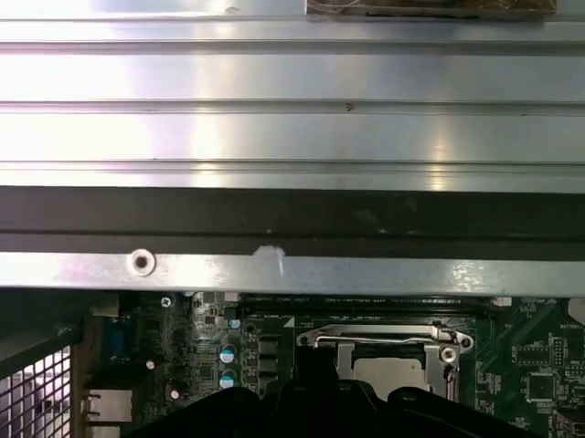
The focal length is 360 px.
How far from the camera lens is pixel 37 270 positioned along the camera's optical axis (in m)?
0.065

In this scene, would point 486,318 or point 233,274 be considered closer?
point 233,274

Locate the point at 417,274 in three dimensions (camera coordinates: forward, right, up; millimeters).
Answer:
(64, 23, -9)

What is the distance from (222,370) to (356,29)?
0.760 feet

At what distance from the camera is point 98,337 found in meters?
0.198

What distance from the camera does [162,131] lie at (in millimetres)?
243

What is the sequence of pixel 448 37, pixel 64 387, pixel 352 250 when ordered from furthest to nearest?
pixel 448 37 → pixel 64 387 → pixel 352 250

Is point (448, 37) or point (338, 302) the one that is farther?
point (448, 37)

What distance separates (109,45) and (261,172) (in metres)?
0.132

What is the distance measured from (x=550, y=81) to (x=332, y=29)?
0.146 metres

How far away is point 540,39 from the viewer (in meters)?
0.234

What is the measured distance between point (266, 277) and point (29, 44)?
0.271m

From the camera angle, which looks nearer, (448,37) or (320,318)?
(320,318)

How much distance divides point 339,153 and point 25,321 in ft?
0.624

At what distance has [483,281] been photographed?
64mm

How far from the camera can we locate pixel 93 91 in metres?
0.239

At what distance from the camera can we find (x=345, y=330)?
0.210m

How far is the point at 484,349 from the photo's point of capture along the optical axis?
21.1 cm

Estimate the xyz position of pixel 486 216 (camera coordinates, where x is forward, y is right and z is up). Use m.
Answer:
(0.063, 0.034, 0.001)

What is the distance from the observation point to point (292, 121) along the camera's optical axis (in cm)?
24.3

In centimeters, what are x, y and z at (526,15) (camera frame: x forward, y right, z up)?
(22.7, 15.0, 13.2)

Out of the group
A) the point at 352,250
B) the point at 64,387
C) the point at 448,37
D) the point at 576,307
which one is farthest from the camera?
the point at 448,37

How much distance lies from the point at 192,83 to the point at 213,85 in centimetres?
1.4
